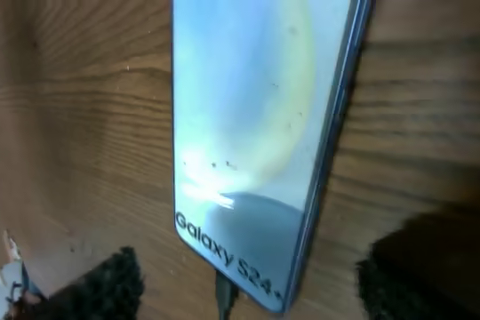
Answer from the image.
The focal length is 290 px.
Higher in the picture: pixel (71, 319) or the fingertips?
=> the fingertips
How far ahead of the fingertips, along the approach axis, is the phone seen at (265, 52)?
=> 2.5 cm
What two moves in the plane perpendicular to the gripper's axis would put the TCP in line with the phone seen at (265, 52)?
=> 0.2 cm right and 6.4 cm up
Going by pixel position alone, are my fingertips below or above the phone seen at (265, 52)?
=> below
